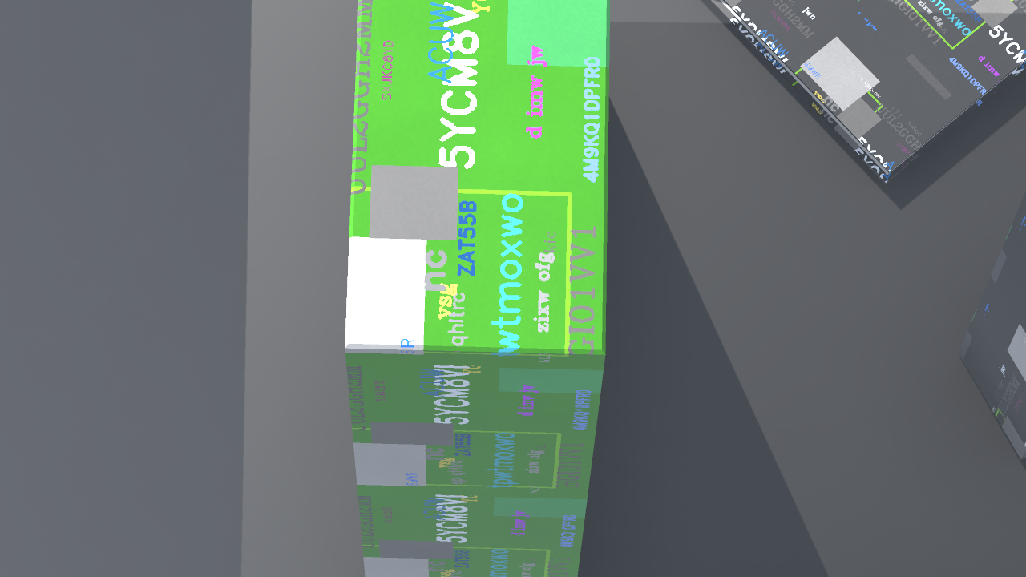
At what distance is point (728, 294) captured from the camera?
3.509ft

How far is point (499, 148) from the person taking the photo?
77.3cm

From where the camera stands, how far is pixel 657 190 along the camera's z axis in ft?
3.544

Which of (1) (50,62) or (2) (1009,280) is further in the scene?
(1) (50,62)

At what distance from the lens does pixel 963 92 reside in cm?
108.2

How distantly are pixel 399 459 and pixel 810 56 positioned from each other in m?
0.298

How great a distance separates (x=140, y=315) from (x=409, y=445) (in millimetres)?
258

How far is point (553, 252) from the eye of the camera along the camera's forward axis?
76.6cm

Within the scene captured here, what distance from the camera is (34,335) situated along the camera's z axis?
1062 millimetres

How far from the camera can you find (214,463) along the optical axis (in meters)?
1.049

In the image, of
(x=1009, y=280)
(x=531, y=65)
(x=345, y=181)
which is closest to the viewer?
(x=531, y=65)

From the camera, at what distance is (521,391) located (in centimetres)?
78.4

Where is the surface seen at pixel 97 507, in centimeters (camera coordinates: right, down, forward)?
(-12.1, 6.4, 104.4)

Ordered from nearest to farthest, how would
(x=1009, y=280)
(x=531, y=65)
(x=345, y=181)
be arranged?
(x=531, y=65), (x=1009, y=280), (x=345, y=181)

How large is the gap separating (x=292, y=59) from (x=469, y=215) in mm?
334

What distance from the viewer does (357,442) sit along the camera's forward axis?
2.697 ft

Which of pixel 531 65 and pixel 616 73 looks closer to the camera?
pixel 531 65

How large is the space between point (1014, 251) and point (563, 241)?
23.9 centimetres

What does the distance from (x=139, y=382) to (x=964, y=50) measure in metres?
0.268

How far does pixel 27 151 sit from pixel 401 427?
0.306 meters

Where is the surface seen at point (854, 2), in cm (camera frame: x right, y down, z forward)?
(10.4, -8.7, 109.1)

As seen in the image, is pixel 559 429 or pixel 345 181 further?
pixel 345 181

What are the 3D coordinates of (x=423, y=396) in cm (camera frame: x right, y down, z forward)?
(-2.0, 2.4, 78.8)
